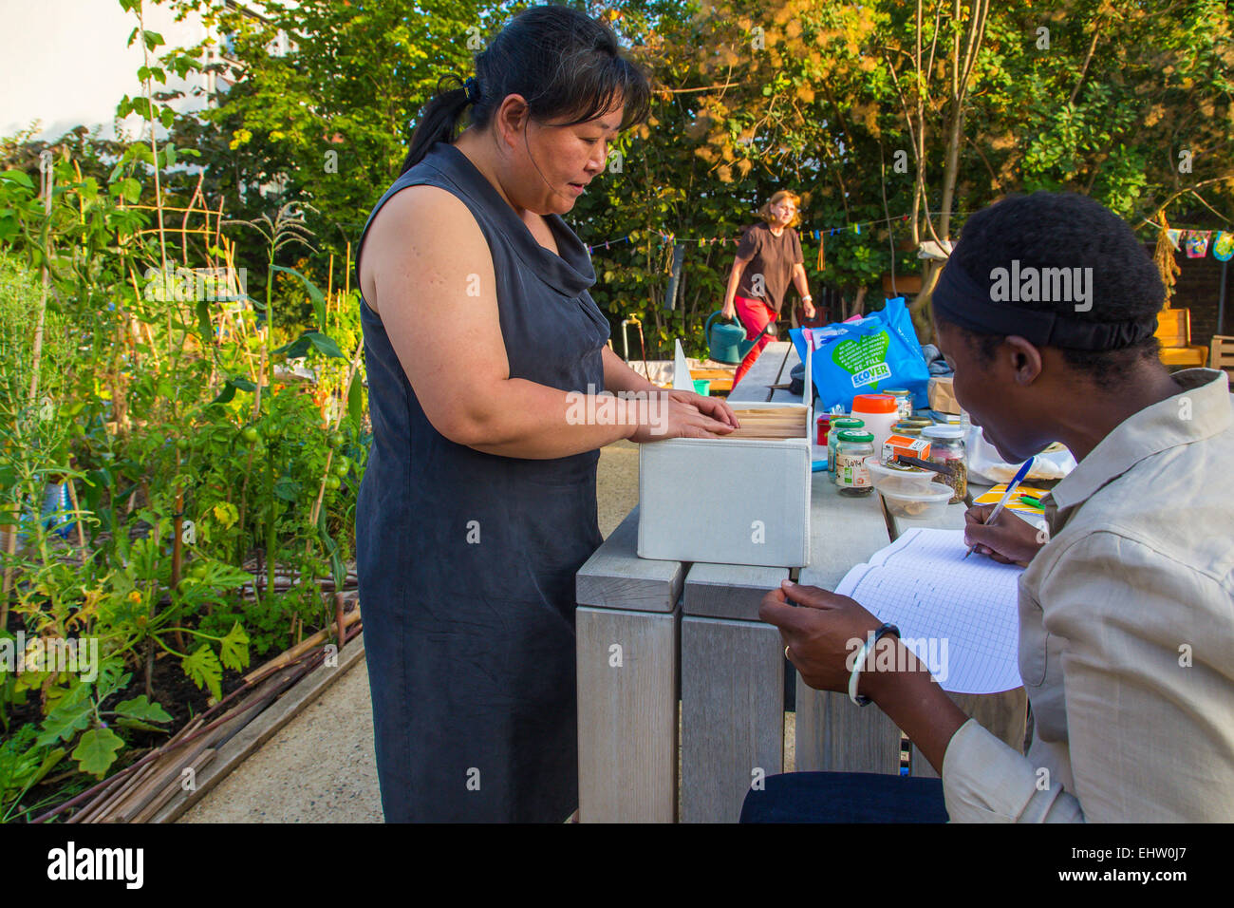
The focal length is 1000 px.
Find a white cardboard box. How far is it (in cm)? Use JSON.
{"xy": [727, 494], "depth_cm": 116.3}
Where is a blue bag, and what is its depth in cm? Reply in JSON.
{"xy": [865, 357], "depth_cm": 221.2}
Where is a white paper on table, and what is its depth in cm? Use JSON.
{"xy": [946, 608], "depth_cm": 112.7}
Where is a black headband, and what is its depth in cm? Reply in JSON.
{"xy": [1027, 321], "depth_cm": 87.8}
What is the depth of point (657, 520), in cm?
119.1
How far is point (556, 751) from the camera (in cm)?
132.7
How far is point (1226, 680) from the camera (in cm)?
75.2
